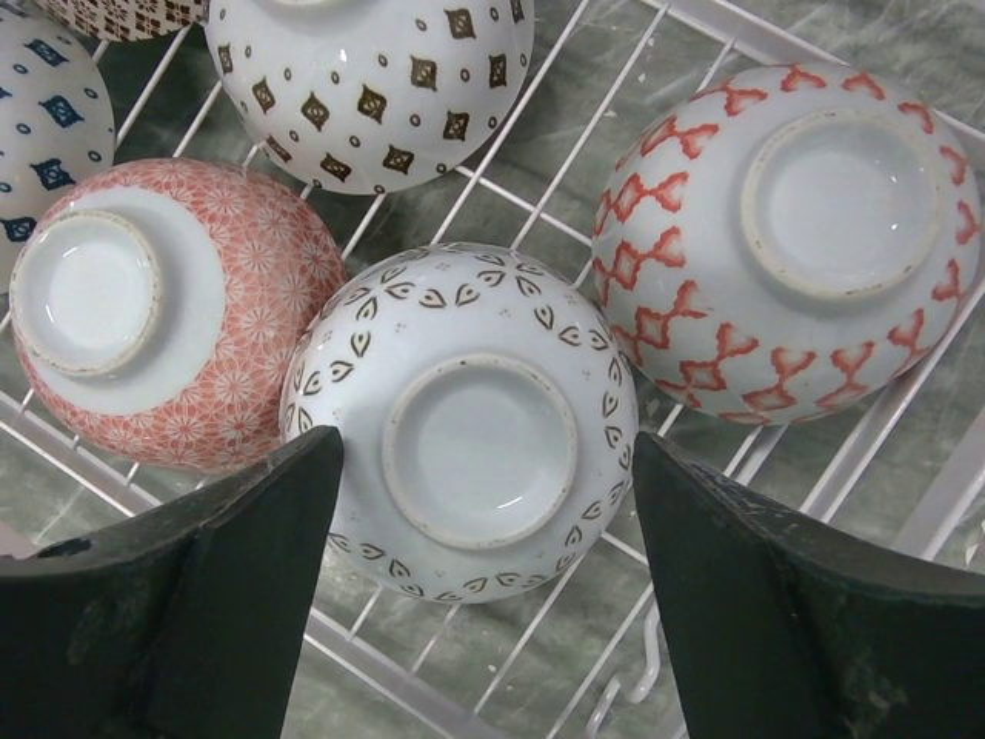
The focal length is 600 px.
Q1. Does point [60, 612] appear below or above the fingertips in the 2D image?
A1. Below

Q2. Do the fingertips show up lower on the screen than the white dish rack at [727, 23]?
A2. Yes

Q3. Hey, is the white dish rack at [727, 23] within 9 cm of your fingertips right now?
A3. No

